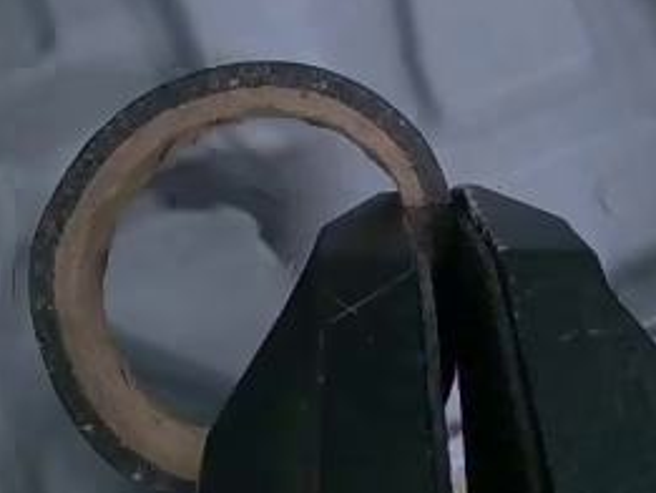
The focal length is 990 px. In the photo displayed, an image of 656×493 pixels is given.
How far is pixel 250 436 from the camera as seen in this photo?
67 millimetres

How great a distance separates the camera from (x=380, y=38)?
5.64 inches

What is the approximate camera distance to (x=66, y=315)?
0.305ft

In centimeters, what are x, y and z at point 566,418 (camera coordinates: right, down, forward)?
(1.5, 1.1, 6.5)

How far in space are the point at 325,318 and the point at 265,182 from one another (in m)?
0.056

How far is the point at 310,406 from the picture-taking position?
0.221ft

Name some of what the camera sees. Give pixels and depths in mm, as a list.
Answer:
- black tape roll [247, 86]: 99 mm

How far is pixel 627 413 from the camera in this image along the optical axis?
66 millimetres

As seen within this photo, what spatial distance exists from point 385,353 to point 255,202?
0.060m

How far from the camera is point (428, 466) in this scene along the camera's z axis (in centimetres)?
6.3

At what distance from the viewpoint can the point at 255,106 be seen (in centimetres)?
10.2

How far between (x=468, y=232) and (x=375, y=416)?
0.024m

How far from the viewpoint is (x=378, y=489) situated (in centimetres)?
6.2

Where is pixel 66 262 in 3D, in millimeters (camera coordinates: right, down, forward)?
(-25, 1, 95)

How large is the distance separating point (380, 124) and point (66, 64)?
0.056 m
